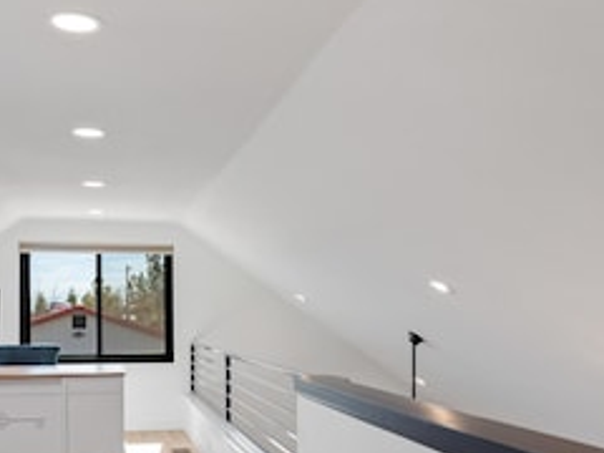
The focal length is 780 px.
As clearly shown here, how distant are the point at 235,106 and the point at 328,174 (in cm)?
51

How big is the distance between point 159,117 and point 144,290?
4312 mm

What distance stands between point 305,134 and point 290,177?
1.98ft

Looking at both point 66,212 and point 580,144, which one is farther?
point 66,212

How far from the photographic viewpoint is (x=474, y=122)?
2331 mm

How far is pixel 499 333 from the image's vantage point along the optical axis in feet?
12.5

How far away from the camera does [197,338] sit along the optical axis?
766 centimetres

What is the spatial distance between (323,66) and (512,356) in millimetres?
1972

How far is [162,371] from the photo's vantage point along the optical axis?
754 centimetres

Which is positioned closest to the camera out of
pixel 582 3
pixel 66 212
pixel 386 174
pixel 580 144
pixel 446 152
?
pixel 582 3

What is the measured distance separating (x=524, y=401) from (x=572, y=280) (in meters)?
2.08

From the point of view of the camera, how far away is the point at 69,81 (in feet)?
10.4

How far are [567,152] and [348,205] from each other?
5.39 ft

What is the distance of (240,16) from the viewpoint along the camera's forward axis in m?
2.47

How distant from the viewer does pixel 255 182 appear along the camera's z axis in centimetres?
457

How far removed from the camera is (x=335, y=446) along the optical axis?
244 cm

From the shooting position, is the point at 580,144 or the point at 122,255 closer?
the point at 580,144

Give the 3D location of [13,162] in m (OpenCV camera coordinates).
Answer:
(-1.72, -0.36, 4.75)

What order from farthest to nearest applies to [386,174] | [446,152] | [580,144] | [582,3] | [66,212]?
1. [66,212]
2. [386,174]
3. [446,152]
4. [580,144]
5. [582,3]

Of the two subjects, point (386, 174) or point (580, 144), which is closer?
point (580, 144)

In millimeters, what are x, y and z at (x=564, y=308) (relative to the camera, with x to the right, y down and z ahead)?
(1021, 325, 3016)

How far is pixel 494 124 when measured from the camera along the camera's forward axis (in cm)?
227

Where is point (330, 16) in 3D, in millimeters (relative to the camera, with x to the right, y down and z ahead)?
(87, -617, 2441)
